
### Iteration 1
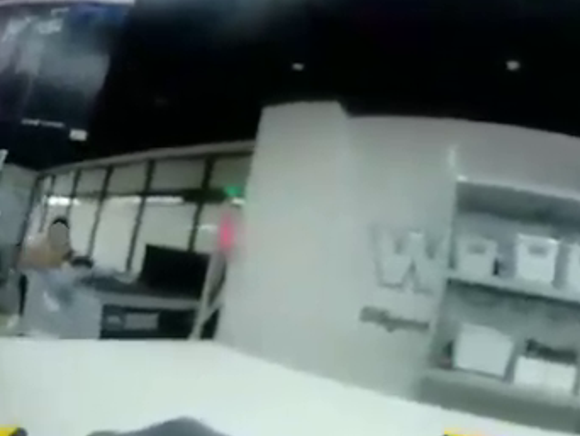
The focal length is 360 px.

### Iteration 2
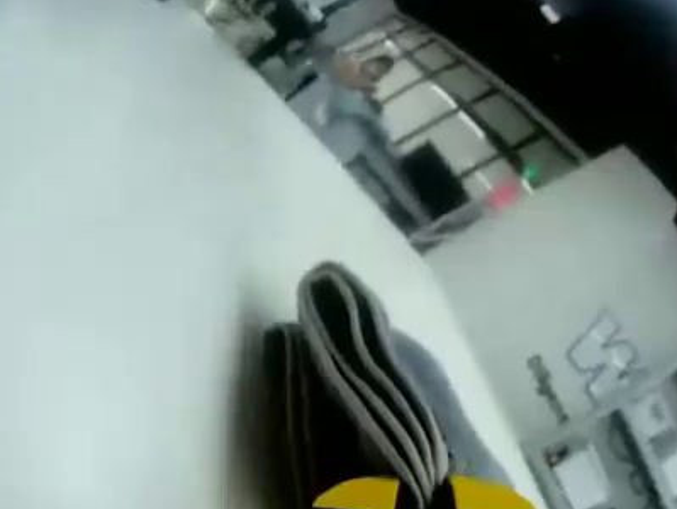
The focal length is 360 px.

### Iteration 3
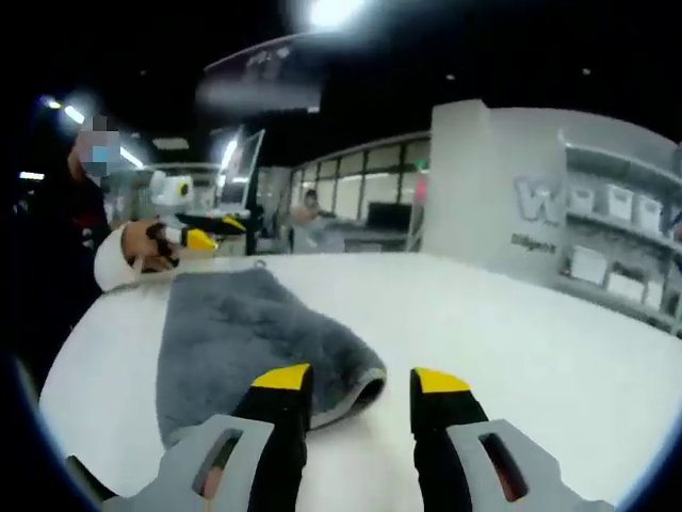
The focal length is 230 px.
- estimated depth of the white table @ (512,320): 0.3m
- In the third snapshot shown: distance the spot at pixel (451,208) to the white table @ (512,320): 2.6m
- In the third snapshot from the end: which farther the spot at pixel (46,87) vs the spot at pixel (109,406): the spot at pixel (46,87)
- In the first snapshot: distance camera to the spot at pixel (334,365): 2.6m
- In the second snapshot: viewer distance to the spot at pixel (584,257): 2.3m
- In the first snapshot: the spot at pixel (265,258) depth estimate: 3.0m
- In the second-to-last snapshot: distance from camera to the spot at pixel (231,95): 0.4m
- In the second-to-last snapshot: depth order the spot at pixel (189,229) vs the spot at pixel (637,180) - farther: the spot at pixel (637,180)
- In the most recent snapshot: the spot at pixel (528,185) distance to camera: 1.8m
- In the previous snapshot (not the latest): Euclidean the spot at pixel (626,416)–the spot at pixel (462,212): 1.9m
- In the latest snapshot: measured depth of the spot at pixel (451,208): 2.6m
